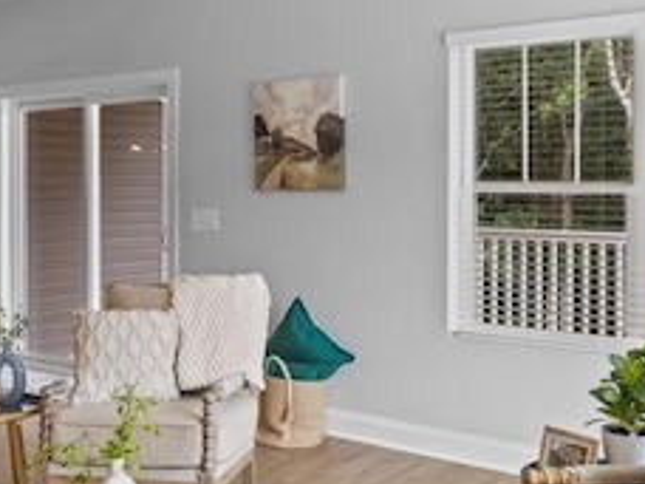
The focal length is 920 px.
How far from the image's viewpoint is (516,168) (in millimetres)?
4346

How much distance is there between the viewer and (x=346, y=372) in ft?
16.1

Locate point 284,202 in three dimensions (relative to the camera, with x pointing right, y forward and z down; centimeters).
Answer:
(-21, 509, -23)

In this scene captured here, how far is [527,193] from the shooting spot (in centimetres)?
432

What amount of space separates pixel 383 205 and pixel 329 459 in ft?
4.19

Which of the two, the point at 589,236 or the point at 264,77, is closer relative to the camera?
the point at 589,236

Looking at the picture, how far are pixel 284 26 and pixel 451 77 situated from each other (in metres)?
1.10

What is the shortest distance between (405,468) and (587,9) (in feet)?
7.39

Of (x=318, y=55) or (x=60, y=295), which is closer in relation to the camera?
(x=318, y=55)

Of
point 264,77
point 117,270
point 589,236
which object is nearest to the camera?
point 589,236

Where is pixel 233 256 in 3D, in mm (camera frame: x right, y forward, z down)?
(-515, 5349, 69)

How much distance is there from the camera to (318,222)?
16.3 feet

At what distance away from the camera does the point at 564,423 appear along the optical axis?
4.20 metres

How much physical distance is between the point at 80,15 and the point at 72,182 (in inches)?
45.3

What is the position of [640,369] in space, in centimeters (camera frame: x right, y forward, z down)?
(100, 293, 39)

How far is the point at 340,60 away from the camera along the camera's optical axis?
480 cm

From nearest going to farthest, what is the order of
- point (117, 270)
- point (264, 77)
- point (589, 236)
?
point (589, 236) → point (264, 77) → point (117, 270)

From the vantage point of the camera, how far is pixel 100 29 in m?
5.93

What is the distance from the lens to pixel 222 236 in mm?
5398

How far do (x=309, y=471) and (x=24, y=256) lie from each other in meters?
3.31

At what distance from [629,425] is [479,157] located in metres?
1.82

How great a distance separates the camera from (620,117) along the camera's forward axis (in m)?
4.03
